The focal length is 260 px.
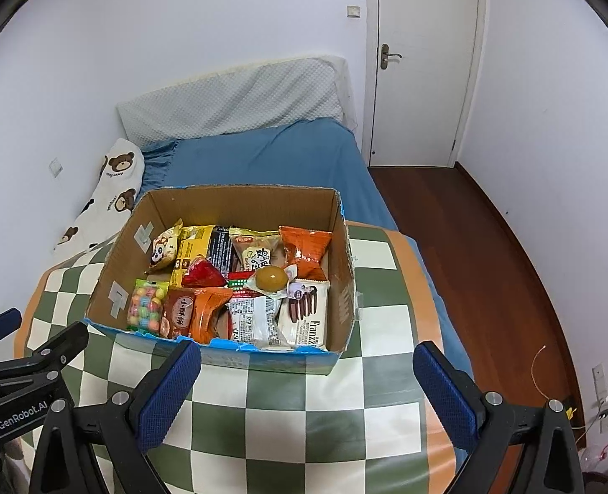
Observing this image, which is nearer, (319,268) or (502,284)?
(319,268)

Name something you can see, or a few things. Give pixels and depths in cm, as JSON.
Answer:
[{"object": "cardboard box", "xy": [342, 273], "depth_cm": 34.4}, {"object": "wooden floor", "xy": [483, 269], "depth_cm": 139.6}, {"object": "green-and-white checked cloth", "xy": [290, 424], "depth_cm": 28.8}, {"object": "white Franzzi packet", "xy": [307, 317], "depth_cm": 35.3}, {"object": "white door", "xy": [421, 72], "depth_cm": 144.2}, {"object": "orange packet", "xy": [307, 250], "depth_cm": 41.3}]

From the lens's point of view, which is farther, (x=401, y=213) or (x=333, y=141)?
(x=401, y=213)

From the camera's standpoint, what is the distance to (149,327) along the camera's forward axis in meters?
0.334

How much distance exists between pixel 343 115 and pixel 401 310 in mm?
1548

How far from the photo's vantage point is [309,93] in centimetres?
135.6

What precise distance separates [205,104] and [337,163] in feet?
3.052

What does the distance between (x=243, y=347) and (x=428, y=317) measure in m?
0.291

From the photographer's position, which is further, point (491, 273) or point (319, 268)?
point (491, 273)

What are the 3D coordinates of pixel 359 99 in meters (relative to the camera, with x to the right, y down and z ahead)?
(0.373, -1.028, 1.551)

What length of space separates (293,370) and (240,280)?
15.7 centimetres

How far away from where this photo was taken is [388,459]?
24.7 cm

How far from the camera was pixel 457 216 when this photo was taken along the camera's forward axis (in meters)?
1.716

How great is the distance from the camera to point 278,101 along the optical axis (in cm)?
136.2

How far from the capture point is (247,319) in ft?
1.052

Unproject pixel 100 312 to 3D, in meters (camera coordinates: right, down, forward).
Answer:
(-0.299, 0.089, 0.280)

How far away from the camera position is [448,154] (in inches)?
82.11

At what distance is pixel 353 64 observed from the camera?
1.347m
